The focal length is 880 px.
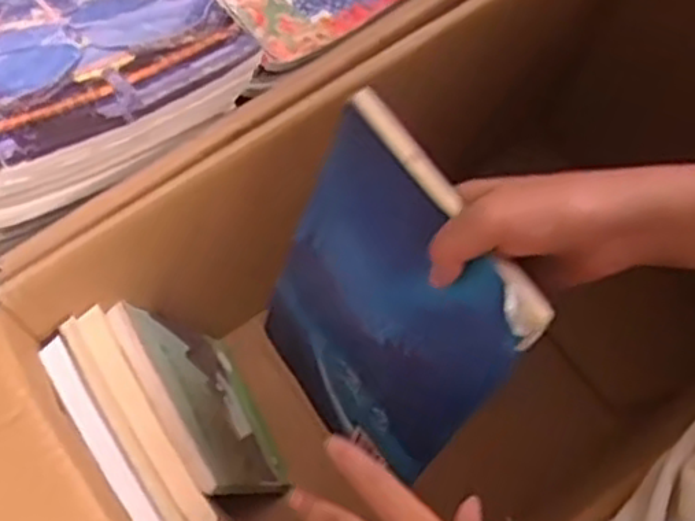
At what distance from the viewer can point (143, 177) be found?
55.4 cm

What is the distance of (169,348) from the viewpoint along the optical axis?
25.53 inches

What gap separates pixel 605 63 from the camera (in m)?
0.708

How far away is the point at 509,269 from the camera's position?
41.2 cm

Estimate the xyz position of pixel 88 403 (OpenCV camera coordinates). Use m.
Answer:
(-0.164, 0.091, 0.554)

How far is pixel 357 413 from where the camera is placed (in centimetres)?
55.2

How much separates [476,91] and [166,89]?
0.322 metres

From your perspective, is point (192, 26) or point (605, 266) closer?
point (605, 266)

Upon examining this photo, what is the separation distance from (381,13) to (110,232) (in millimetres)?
244

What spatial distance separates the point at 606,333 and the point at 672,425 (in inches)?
4.06

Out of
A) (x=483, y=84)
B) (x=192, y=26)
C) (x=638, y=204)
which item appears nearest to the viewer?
(x=638, y=204)

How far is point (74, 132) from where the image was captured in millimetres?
515

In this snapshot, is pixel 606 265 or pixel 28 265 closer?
pixel 606 265

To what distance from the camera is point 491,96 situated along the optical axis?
2.529ft

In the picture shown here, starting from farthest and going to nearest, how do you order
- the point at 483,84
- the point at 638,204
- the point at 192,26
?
1. the point at 483,84
2. the point at 192,26
3. the point at 638,204

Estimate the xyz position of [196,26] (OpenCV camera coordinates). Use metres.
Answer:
(-0.099, -0.153, 0.575)

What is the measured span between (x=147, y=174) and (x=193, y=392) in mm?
170

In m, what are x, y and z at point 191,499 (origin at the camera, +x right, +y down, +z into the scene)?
(-0.097, 0.148, 0.544)

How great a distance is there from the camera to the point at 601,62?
709 millimetres

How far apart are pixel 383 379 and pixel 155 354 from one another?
0.612 ft

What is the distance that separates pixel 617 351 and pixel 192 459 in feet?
1.423

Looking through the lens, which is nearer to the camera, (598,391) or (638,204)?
(638,204)

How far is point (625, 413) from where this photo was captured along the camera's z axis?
0.811 metres
